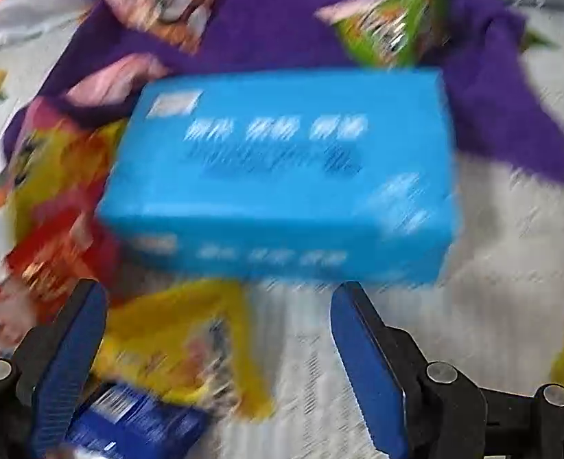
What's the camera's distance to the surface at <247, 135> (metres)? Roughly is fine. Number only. 0.18
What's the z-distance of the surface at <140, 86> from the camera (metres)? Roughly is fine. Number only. 0.27
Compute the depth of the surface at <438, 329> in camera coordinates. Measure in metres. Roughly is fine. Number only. 0.18
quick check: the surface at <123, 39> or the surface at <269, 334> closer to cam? surface at <269, 334>
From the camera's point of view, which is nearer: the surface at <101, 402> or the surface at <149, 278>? surface at <101, 402>
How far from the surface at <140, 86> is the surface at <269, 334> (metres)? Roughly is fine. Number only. 0.19
